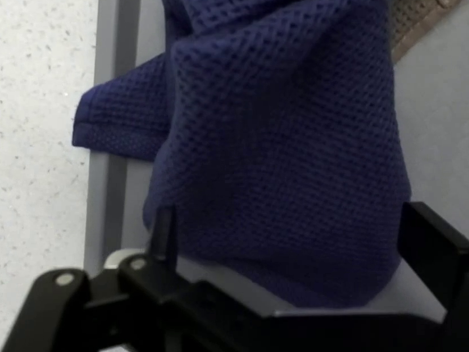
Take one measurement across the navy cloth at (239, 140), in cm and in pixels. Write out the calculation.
Physical size ~ 17.4 cm
Edges: (73, 140), (398, 140)
Apparent size = 398 - 73 = 325 px
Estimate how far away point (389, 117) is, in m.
0.193
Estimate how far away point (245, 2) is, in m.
0.152
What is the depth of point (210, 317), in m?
0.086
